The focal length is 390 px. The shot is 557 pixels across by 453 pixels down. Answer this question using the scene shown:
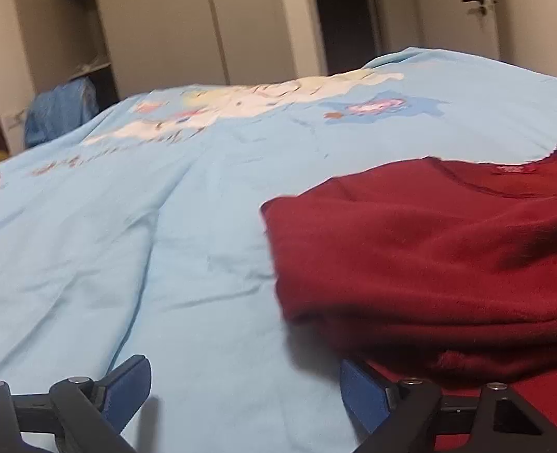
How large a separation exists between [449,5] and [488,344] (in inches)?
105.29

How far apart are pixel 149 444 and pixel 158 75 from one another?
300.0 centimetres

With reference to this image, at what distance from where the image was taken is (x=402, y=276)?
0.161 m

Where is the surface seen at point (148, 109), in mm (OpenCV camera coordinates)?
(-469, -440, 1339)

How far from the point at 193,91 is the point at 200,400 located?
155.5 cm

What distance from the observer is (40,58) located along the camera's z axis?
242.0cm

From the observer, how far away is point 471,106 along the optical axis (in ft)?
2.074

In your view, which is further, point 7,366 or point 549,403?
point 7,366

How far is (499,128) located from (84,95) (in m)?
2.555

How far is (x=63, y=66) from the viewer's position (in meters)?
2.702

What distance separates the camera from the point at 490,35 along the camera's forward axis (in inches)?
70.48

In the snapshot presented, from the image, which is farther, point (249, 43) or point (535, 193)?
point (249, 43)

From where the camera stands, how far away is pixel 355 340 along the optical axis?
0.151m

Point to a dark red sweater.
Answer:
(475,264)

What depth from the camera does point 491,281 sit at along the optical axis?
0.584 ft

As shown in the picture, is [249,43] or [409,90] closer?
[409,90]

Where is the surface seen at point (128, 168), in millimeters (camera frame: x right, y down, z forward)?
(-238, -96, 588)

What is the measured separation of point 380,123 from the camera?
603 mm
